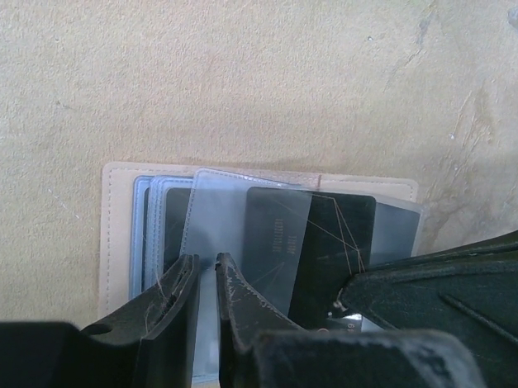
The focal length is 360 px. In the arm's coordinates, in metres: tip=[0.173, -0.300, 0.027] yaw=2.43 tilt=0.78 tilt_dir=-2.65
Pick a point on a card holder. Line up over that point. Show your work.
Card holder: at (115, 239)
Spot straight below the gripper: (195, 251)
Error right in the picture: about -0.036 m
Error up in the picture: about 0.008 m
Picture right, in the arm's axes = (cos(yaw), sin(yaw)) = (cos(2.43), sin(2.43)) = (-0.757, 0.653)
Picture up, in the arm's axes = (-sin(yaw), cos(yaw)) = (-0.653, -0.757)
Move = error right * picture right + error up * picture up = -0.036 * (-0.757, 0.653) + 0.008 * (-0.653, -0.757) = (0.022, -0.030) m
New position = tip + move = (0.173, -0.300) + (0.022, -0.030) = (0.195, -0.330) m
Distance to move = sqrt(0.022^2 + (-0.030)^2) = 0.037 m
Already lined up (within 0.02 m)? 0.037 >= 0.02, so no
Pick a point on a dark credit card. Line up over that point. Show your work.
Dark credit card: at (332, 239)
Spot straight below the gripper: (195, 251)
Error right in the picture: about 0.068 m
Error up in the picture: about 0.003 m
Picture right, in the arm's axes = (cos(yaw), sin(yaw)) = (cos(2.43), sin(2.43)) = (-0.757, 0.653)
Picture up, in the arm's axes = (-sin(yaw), cos(yaw)) = (-0.653, -0.757)
Move = error right * picture right + error up * picture up = 0.068 * (-0.757, 0.653) + 0.003 * (-0.653, -0.757) = (-0.053, 0.042) m
New position = tip + move = (0.173, -0.300) + (-0.053, 0.042) = (0.120, -0.258) m
Distance to move = sqrt((-0.053)^2 + 0.042^2) = 0.068 m
Already lined up (within 0.02 m)? 0.068 >= 0.02, so no
